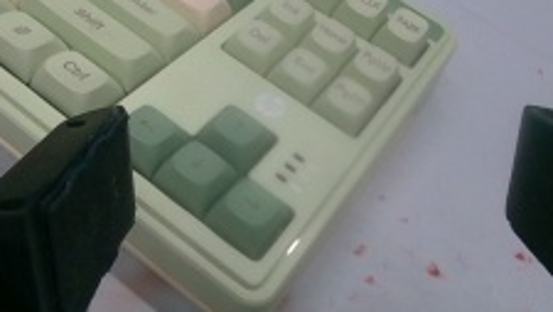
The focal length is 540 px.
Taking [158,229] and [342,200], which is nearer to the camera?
[158,229]

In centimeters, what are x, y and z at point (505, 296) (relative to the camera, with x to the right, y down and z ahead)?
(8.0, 4.9, 19.0)

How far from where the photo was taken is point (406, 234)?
0.195 meters

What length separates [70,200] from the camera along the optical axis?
0.074 m

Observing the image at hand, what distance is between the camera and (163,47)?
0.178m

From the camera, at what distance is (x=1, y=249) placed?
0.216 ft

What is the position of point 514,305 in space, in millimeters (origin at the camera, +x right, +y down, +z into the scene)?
(83, 52, 189)

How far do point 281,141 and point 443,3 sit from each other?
0.178m

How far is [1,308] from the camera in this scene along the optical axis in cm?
6.8

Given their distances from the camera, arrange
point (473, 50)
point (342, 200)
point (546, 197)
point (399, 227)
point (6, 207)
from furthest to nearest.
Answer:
point (473, 50) > point (399, 227) > point (342, 200) > point (546, 197) > point (6, 207)

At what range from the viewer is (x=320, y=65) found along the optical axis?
186 millimetres

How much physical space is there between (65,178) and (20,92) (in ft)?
0.328

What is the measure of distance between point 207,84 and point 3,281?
0.118 m

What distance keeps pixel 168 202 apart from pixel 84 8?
0.076 m

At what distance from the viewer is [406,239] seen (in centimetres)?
19.3

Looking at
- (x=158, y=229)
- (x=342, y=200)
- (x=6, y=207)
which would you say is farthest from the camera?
(x=342, y=200)

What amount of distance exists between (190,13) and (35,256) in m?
0.138

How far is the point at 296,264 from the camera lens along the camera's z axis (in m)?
0.152

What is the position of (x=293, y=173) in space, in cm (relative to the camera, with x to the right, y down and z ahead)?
(0.5, 0.5, 16.6)

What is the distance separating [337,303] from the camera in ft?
0.561

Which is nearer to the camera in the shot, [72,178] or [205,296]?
[72,178]

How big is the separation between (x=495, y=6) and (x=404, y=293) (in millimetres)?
210

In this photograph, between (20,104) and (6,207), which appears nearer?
(6,207)
